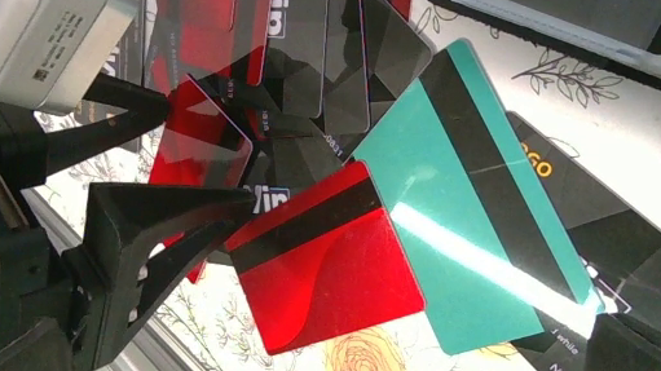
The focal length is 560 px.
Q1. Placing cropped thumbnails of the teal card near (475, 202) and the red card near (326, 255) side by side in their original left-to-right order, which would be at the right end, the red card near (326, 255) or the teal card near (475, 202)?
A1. The teal card

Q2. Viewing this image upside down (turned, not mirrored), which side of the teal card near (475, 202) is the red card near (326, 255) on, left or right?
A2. Right

